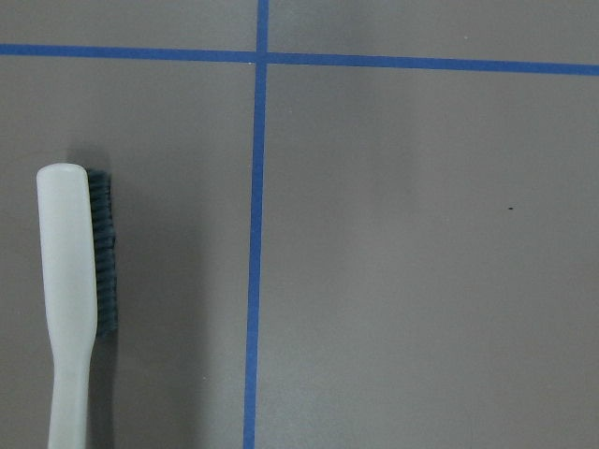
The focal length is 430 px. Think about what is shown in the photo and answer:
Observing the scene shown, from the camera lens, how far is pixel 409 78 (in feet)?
1.292

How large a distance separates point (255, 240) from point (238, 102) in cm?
12.5

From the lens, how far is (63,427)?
319mm

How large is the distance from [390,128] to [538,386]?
0.268 m

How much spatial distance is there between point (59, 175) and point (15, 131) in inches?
3.51

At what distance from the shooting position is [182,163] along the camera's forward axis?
0.386 m

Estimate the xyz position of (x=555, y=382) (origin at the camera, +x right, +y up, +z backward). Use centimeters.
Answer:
(23.0, -14.3, -38.9)

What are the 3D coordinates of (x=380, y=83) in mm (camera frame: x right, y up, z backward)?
(72, 127, -393)

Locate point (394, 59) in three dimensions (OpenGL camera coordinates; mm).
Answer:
(85, 149, -393)

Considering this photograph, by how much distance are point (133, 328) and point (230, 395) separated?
104 mm

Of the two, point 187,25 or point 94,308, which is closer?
point 94,308

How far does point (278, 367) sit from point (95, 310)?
0.159 m

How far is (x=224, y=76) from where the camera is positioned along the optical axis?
38.9 centimetres

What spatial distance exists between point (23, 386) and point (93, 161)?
20.7 centimetres

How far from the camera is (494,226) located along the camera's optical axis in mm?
392

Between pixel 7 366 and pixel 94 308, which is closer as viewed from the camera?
pixel 94 308

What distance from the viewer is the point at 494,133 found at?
1.294 feet

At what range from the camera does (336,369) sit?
38.3cm

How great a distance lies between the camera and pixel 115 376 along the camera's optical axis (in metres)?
0.379

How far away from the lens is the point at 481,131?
0.394 metres

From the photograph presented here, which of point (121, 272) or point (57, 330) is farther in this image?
point (121, 272)
